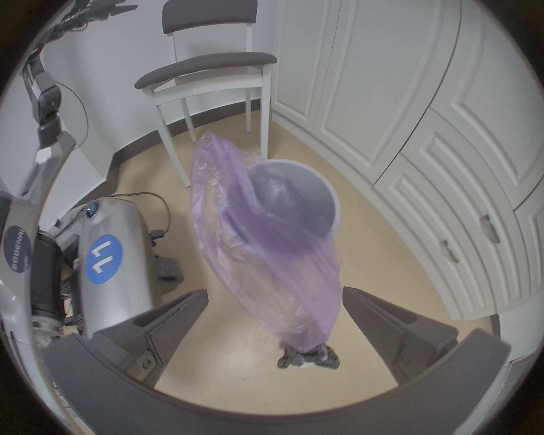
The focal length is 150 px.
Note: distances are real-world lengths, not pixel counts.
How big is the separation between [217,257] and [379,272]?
542 millimetres

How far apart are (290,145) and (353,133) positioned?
14.10 inches

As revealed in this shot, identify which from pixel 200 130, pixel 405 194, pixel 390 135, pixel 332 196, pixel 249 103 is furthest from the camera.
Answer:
pixel 200 130

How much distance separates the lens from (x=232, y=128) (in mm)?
835

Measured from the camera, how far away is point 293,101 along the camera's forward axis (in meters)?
0.659

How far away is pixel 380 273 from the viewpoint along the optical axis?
0.437 meters

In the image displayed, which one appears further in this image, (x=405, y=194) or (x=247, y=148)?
(x=247, y=148)

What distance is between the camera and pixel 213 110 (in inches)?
32.33

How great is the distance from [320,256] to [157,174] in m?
0.827

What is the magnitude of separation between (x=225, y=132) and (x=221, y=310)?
0.923 metres

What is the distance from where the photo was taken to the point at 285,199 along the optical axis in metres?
0.322

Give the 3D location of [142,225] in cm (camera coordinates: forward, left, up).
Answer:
(26.4, 29.3, -1.7)

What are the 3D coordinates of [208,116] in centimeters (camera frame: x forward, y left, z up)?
(83.6, 44.0, 69.8)

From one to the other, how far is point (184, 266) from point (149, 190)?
44.6cm

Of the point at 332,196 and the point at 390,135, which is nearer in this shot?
the point at 332,196

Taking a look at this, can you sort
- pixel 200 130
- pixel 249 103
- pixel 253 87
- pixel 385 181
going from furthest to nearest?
pixel 200 130
pixel 249 103
pixel 385 181
pixel 253 87

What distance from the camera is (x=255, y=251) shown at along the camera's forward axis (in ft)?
0.695

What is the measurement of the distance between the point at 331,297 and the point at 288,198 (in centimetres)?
21.8

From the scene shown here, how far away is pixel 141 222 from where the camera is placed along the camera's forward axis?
265 mm

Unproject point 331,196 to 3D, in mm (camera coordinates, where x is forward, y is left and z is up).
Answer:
(290, -122, 43)

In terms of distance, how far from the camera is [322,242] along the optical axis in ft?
0.740

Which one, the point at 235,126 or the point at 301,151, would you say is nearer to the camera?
the point at 301,151

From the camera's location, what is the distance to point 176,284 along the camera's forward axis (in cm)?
34.5
